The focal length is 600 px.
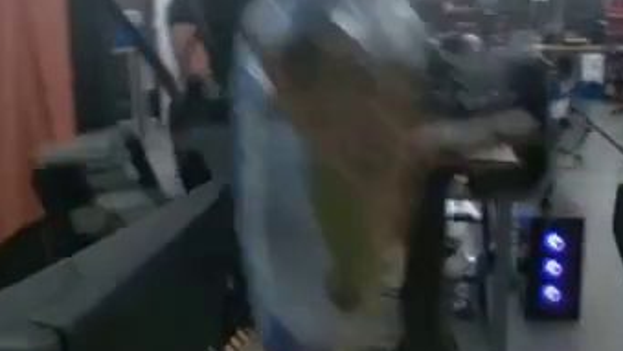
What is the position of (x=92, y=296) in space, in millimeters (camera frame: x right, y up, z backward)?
(-23, -13, -69)

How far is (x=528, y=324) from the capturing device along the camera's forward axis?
2.639 metres

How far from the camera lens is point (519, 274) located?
2.710 m

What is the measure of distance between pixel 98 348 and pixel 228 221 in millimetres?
40

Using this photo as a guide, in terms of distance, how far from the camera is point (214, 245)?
0.096 m

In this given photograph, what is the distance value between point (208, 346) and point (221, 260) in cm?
1.3

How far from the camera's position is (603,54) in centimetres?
453.8

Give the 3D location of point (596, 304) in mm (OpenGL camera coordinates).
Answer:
(1348, -610, -2750)

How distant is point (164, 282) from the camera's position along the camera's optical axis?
3.14 inches

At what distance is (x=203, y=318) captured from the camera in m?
0.094

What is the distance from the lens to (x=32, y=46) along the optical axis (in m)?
2.802

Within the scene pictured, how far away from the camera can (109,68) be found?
0.651 m

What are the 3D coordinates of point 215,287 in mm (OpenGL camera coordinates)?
(-15, -17, -98)

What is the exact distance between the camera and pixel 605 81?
459.2cm
